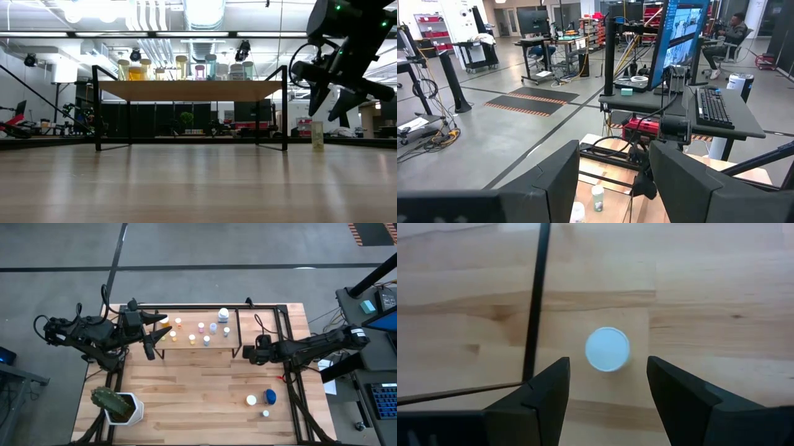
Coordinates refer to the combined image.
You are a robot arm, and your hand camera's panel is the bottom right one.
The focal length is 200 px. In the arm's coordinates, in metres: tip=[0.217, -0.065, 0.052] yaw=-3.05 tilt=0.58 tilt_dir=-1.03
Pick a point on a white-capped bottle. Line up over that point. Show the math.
White-capped bottle: pixel (608, 349)
Where the gripper would land: (616, 368)
Error right in the picture ≈ -0.005 m
Error up in the picture ≈ 0.011 m
Picture right, in the arm's axes = (cos(yaw), sin(yaw)) = (cos(-3.05), sin(-3.05)) = (-0.996, -0.091)
Picture up, in the arm's axes = (-sin(yaw), cos(yaw)) = (0.091, -0.996)
Move = error right * picture right + error up * picture up = -0.005 * (-0.996, -0.091) + 0.011 * (0.091, -0.996) = (0.006, -0.011) m
Target = tip + move = (0.217, -0.065) + (0.006, -0.011) = (0.223, -0.076) m
Distance to move = sqrt(0.006^2 + (-0.011)^2) = 0.013 m
Lined up already (within 0.02 m)? 0.013 < 0.02, so yes
